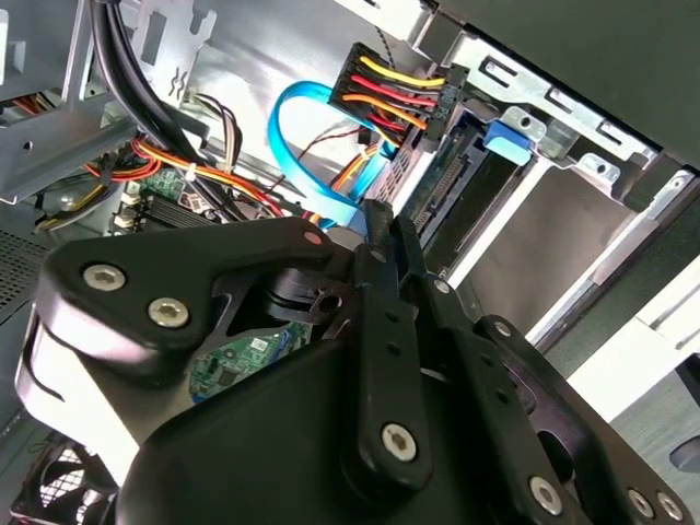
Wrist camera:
Input: Which lies at a shorter distance from the camera: the spot at (219,82) or the disk at (454,181)? Answer in a sentence.
Output: It's the disk at (454,181).
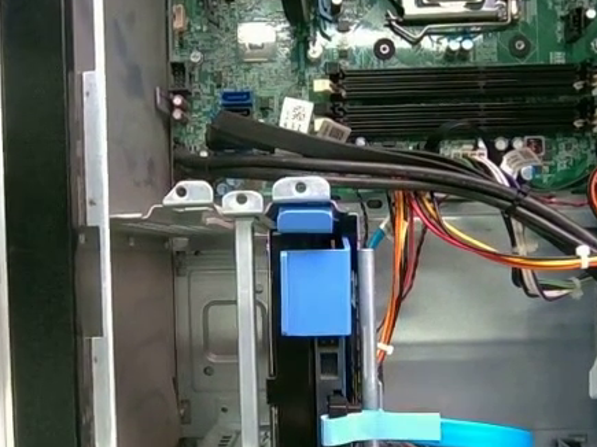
Input: Which lies at a shorter distance from the camera: the spot at (166,103) or the disk at (310,392)? Answer in a sentence.
Output: It's the disk at (310,392).
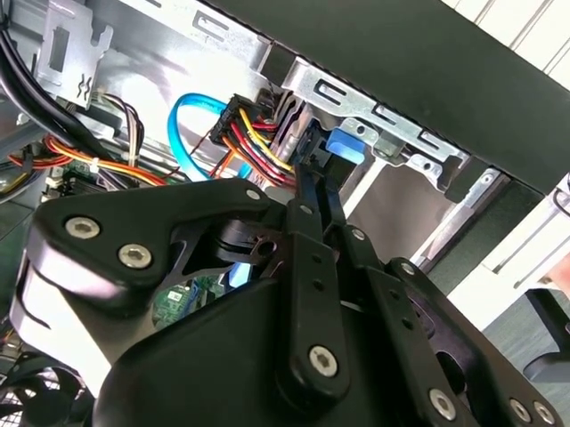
Input: Which lies at a shorter distance from the camera: the spot at (510,14) or the disk at (343,147)? Answer in a sentence.
Output: It's the disk at (343,147).
